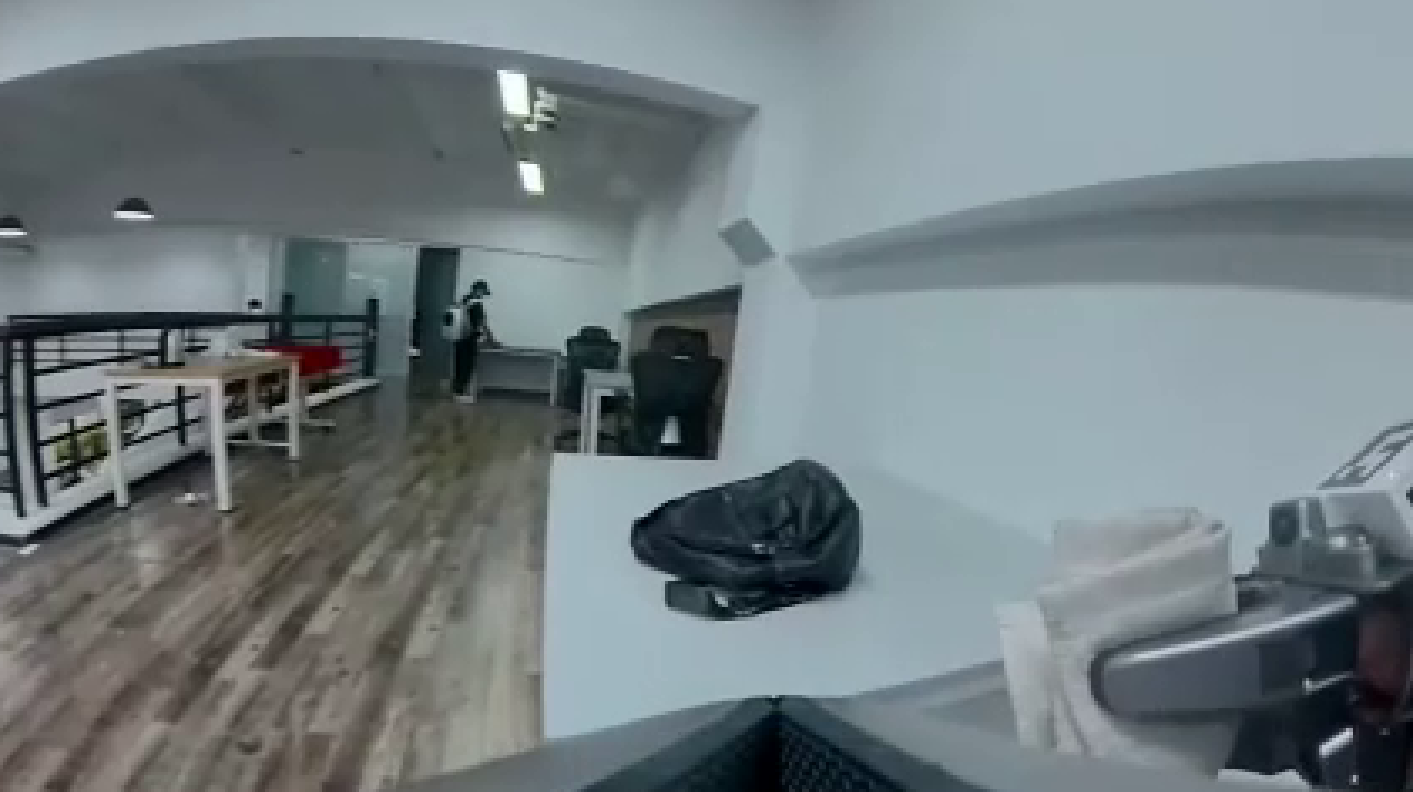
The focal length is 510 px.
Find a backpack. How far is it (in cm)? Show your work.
Location: (750, 528)
Edge pixels: (632, 530), (860, 530)
Size in the image = 860 - 632 = 228 px
Physical size: about 33.6 cm
Depth = focal length * physical size / size in the image = 510 * 33.6 / 228 = 75.2 cm
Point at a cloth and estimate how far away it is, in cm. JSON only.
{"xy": [1122, 612], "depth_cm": 16.2}
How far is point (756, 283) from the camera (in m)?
2.23
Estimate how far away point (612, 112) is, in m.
3.37
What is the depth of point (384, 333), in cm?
482.1
